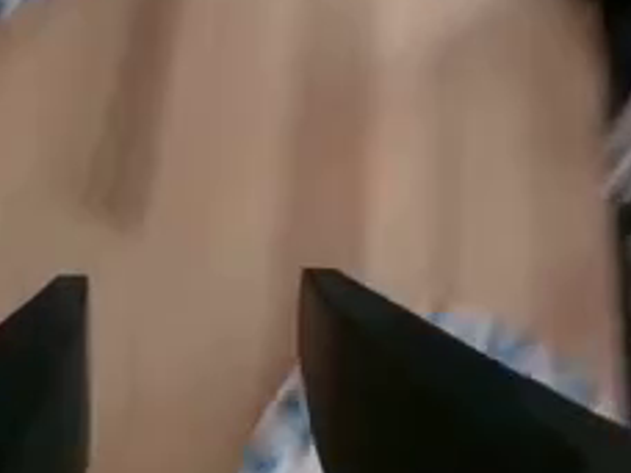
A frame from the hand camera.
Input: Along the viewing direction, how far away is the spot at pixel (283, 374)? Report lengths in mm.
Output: 294 mm
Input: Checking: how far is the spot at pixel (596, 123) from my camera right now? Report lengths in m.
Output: 0.456 m
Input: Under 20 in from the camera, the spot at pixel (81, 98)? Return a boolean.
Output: true
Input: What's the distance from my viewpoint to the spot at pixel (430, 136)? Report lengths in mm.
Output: 374 mm
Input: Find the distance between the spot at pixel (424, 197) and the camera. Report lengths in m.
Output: 0.362 m
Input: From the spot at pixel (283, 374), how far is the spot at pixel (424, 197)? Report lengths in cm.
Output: 10.3 cm
